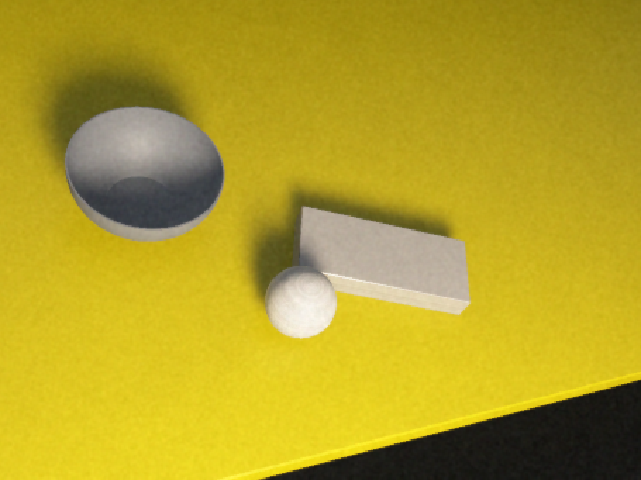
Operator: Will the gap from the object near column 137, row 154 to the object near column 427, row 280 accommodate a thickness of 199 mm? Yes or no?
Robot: no
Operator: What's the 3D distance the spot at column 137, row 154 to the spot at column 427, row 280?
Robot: 323 mm
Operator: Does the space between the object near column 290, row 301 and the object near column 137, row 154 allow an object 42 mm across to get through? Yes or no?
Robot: yes
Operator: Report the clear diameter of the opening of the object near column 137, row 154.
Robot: 143 mm
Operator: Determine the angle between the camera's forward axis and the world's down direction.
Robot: 38°
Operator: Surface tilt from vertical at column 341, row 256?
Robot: 90°
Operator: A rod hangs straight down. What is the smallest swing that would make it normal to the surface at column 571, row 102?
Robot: 0°
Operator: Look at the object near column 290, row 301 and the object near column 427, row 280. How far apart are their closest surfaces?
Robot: 7 mm
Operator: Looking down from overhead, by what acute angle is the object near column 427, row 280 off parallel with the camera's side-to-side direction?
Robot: 3°
